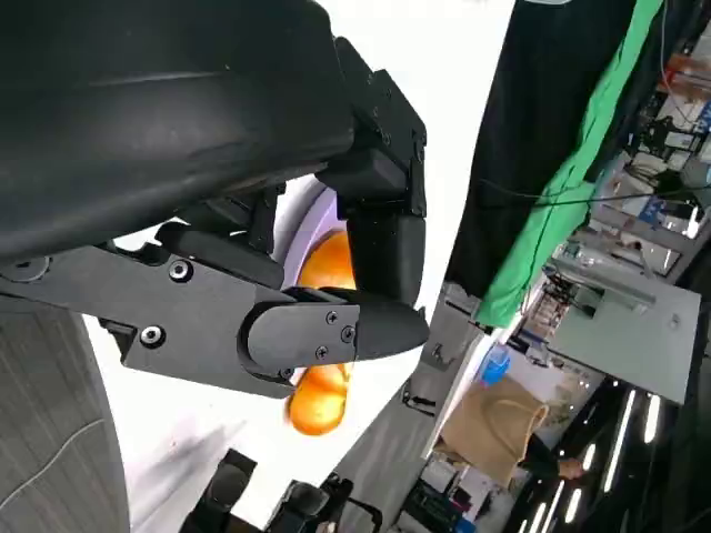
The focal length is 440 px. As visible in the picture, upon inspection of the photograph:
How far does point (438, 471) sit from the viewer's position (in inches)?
235.83

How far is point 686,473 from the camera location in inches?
154.55

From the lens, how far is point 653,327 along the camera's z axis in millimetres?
1296

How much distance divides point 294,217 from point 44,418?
1.139 metres

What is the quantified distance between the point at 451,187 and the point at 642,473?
5.423 meters

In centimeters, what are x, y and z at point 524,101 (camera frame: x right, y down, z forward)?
(27.7, -28.3, 73.6)

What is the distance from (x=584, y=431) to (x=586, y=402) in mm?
367

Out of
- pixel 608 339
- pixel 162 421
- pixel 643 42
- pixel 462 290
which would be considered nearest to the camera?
pixel 162 421

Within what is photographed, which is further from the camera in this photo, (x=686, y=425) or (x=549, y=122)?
(x=686, y=425)

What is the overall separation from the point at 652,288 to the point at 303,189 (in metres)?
1.482

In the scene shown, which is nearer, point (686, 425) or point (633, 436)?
point (686, 425)

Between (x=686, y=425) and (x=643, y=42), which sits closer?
(x=643, y=42)

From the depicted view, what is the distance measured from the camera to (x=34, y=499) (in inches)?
45.54

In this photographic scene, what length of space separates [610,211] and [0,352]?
7.146 metres

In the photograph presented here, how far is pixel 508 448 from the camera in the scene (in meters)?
1.315

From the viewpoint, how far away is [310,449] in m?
0.588

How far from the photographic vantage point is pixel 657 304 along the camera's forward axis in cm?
136.5

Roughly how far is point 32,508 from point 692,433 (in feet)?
16.362

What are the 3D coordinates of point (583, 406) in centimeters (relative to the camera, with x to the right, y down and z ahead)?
(295.3, 185.1, 576.5)

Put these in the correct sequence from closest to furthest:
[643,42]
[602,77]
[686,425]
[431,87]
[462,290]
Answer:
[431,87] → [602,77] → [643,42] → [462,290] → [686,425]

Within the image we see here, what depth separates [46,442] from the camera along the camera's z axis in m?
1.114

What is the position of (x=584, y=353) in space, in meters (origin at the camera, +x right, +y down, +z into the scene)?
(0.633, 0.243, 1.232)

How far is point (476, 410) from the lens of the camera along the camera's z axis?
1.390 m
